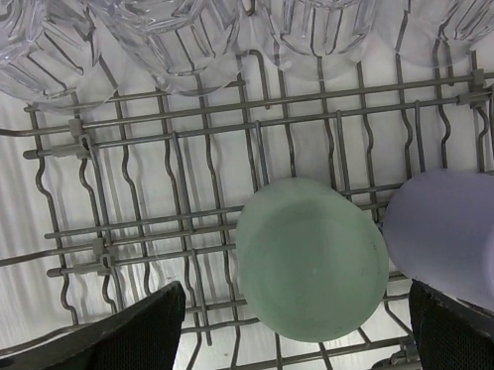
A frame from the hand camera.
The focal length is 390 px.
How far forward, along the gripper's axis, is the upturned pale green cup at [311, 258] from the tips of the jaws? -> around 1.1 cm
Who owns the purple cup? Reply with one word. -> Unknown
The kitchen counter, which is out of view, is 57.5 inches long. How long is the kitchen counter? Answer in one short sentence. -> The kitchen counter is 57.5 inches long.
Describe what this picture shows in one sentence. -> A view from above of a grey wire dish rack holding a pale green cup and a purple cup, with a row of clear glasses along the top and dark gripper tips at the bottom.
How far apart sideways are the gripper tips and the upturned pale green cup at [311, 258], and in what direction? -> right: 0.7 cm
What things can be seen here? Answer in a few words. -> Clear glasses, green cup, purple cup, wire rack, dark gripper tips
